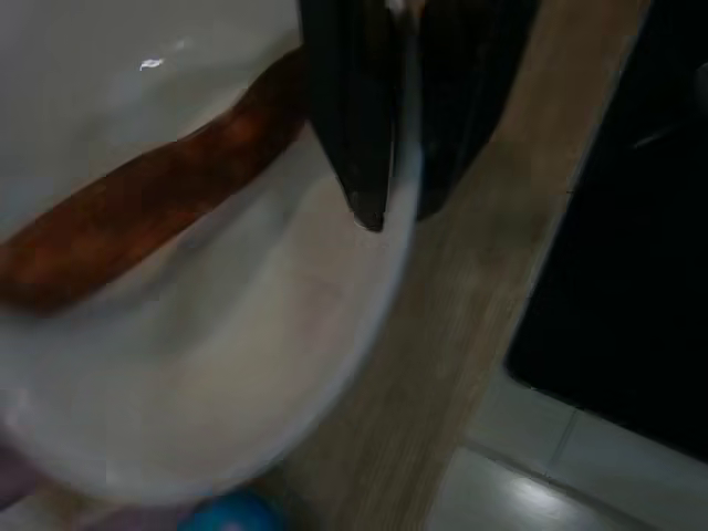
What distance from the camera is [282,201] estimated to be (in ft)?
0.472

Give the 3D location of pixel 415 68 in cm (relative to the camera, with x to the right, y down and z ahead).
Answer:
(1.0, -3.1, 7.2)

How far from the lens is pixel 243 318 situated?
0.476 ft

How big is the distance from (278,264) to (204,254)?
31mm

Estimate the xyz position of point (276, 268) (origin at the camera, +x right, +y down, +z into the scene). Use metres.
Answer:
(-0.025, 0.003, 0.143)

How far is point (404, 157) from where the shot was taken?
0.248 ft

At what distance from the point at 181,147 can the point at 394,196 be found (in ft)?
0.278

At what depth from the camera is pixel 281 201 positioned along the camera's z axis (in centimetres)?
14.4

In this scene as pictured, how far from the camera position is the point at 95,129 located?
16.5 cm

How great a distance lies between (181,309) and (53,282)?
39 mm

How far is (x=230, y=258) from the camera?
6.01 inches

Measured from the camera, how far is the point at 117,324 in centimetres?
15.1

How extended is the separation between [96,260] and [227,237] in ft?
0.133

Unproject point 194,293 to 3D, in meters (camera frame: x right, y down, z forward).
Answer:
(-0.055, 0.012, 0.155)

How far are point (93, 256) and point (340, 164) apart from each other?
10.3cm

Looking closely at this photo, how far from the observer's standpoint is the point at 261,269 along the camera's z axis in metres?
0.147

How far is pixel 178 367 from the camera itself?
0.467 ft

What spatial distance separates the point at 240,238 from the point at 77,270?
50 millimetres
